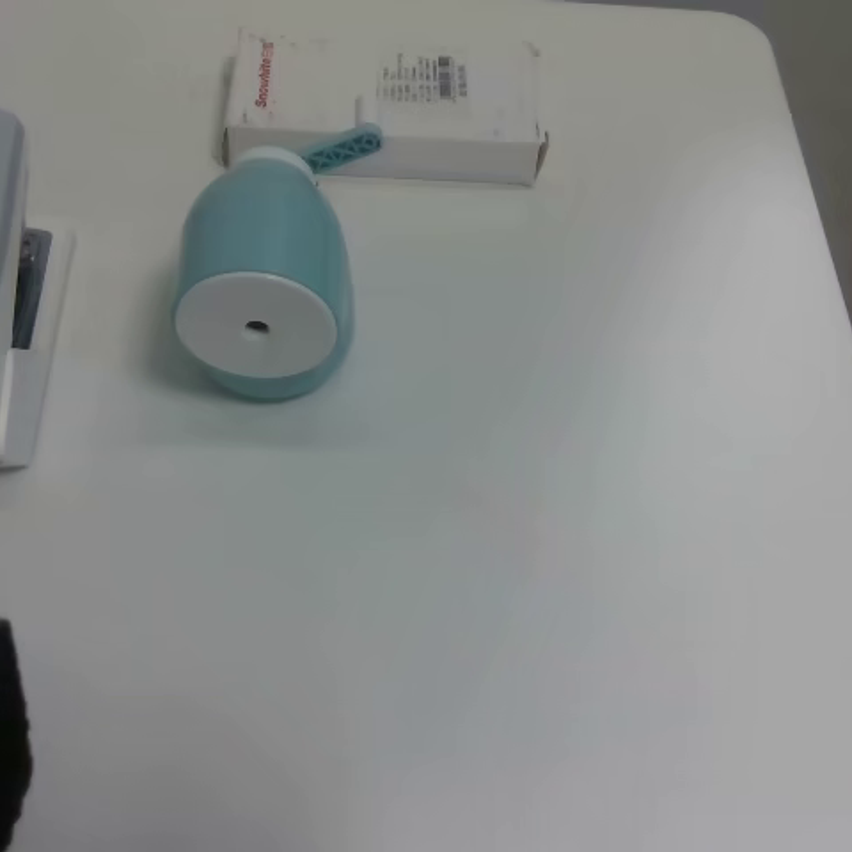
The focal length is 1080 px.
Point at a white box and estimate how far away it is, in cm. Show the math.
Location: (453, 110)
Edge pixels: (228, 100), (536, 114)
Size in the image = √((536 - 228)² + (114 - 100)²) = 308 px
Physical size ≈ 14.8 cm
Depth = focal length · physical size / size in the image = 1080 · 14.8 / 308 = 51.9 cm
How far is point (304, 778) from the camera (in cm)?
36.7
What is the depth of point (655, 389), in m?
0.480
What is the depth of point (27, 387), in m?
0.425
